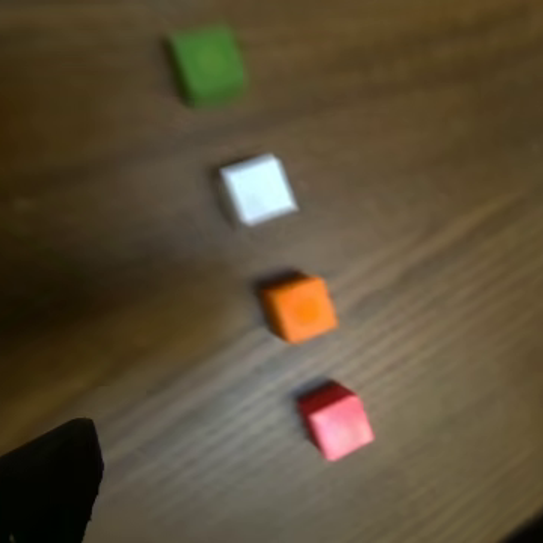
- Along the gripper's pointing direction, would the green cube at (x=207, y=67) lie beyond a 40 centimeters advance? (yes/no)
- no
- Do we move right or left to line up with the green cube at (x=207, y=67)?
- left
